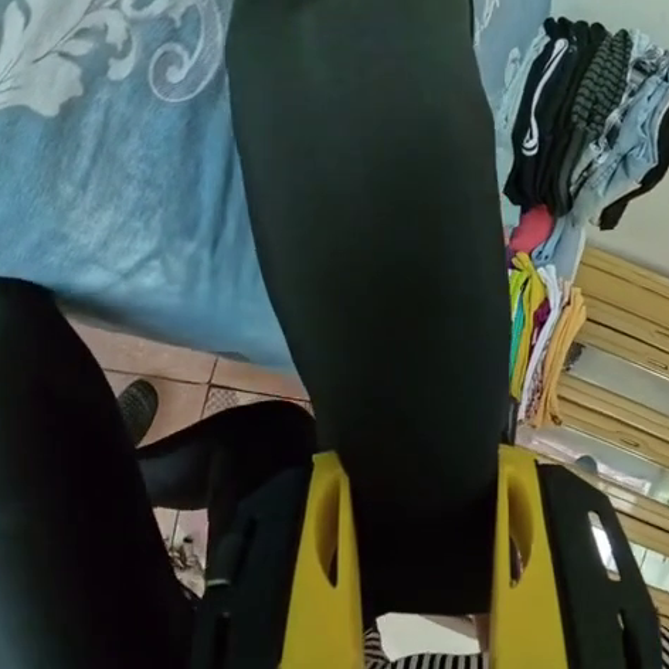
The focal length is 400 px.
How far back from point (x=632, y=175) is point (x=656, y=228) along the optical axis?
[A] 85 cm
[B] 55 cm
[A]
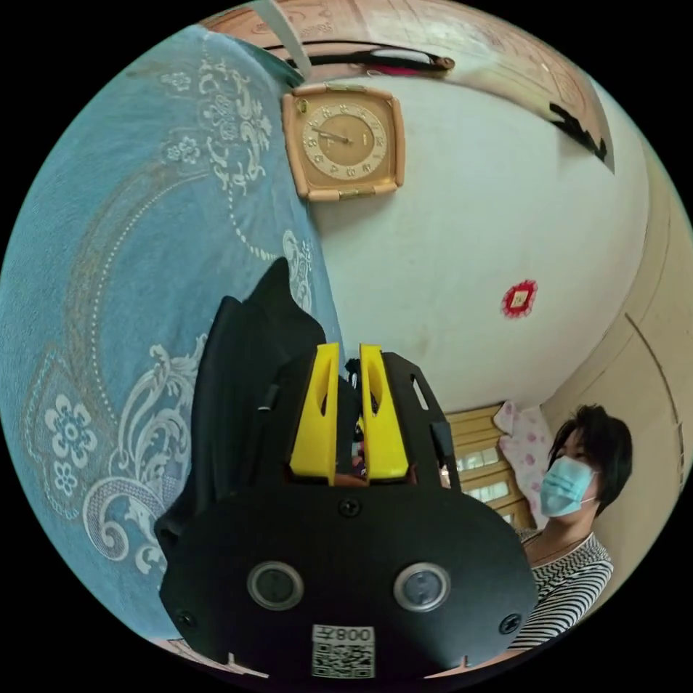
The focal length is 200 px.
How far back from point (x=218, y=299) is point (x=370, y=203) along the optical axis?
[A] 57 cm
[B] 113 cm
[A]
